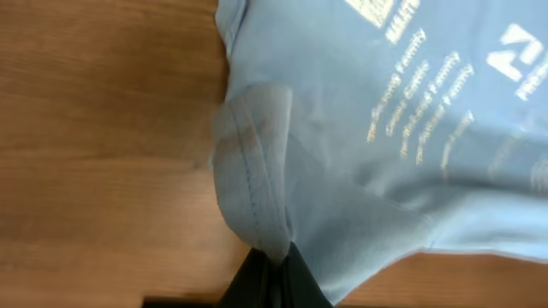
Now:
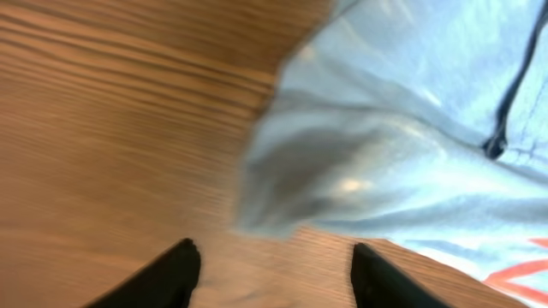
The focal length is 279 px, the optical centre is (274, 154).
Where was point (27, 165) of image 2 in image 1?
[41, 86]
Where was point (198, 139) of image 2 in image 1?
[177, 43]
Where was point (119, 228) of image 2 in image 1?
[121, 131]
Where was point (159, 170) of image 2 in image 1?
[151, 73]
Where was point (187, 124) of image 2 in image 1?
[168, 32]
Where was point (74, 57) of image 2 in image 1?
out of view
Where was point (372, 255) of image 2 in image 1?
on the gripper
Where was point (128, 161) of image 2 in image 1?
[126, 69]
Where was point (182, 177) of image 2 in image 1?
[169, 76]
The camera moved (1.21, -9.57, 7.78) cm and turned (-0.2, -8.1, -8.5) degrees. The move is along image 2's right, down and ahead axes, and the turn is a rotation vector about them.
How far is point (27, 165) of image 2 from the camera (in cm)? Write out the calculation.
In image 1: (41, 86)
Lens distortion: small
Without the rotation = (41, 86) rotated by (0.2, 8.1, 8.5) degrees = (112, 64)
Shift in y = 64 - 165 = -101 px
Pixels from centre = 64 - 154 = -90 px
Depth = (focal length * move down - pixels from centre * move ahead) / shift = (279 * (-9.57) - (-90) * 7.78) / (-101) = (-2670.03 - (-700.2)) / (-101) = -1969.83 / (-101) = 19.5 cm
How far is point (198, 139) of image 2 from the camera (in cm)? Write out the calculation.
In image 1: (177, 43)
Lens distortion: small
Without the rotation = (177, 43) rotated by (0.2, 8.1, 8.5) degrees = (236, 36)
Shift in y = 36 - 139 = -103 px
Pixels from centre = 36 - 154 = -118 px
Depth = (focal length * move down - pixels from centre * move ahead) / shift = (279 * (-9.57) - (-118) * 7.78) / (-103) = (-2670.03 - (-918.04)) / (-103) = -1751.99 / (-103) = 17.0 cm
